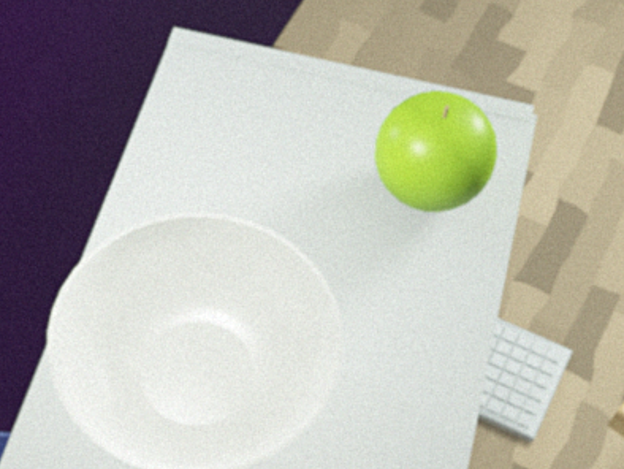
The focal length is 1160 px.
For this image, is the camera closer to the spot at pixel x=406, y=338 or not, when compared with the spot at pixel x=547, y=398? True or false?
True
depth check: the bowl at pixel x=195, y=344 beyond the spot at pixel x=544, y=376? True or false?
False
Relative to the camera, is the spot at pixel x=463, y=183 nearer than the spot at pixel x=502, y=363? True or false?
True
